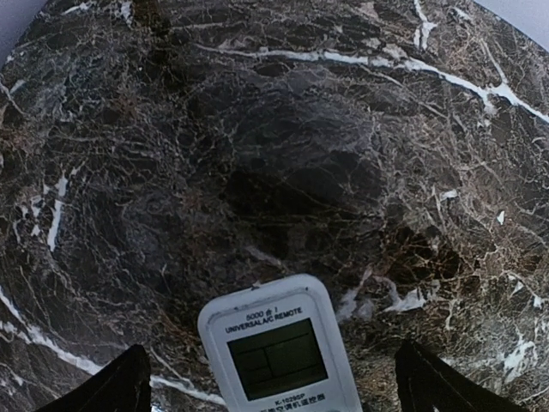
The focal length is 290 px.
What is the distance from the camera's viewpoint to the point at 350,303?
11.8 cm

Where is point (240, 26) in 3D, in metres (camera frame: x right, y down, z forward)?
(-0.015, -0.101, 0.143)

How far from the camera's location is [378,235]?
4.83 inches

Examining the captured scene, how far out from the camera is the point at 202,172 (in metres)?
0.128

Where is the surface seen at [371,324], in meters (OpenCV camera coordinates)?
(0.046, 0.051, 0.116)

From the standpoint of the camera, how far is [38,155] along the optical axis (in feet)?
0.432

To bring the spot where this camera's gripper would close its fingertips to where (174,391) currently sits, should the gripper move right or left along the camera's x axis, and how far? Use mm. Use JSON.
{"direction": "left", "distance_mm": 45}

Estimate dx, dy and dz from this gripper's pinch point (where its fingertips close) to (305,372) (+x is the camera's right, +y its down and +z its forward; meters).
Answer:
(0.011, 0.005, 0.001)

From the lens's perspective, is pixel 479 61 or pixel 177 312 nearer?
pixel 177 312

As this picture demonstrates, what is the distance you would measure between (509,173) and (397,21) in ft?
0.369

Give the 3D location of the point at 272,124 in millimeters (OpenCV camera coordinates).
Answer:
(2, -38, 132)

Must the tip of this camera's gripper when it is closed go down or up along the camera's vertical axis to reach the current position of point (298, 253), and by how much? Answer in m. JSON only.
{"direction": "up", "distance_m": 0.035}

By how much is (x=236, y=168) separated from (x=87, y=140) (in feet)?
0.271

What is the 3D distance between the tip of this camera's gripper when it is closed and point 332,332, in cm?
2.3

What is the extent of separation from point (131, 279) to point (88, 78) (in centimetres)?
11.8

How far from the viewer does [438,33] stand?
14.3cm

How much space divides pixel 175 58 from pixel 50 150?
0.286ft

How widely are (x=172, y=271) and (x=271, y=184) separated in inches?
2.26

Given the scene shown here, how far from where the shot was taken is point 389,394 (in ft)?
0.361

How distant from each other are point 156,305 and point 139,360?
0.034m

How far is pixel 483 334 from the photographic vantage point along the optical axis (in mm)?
113

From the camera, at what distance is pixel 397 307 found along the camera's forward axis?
11.7 centimetres

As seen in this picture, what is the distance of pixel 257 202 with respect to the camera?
12.6cm
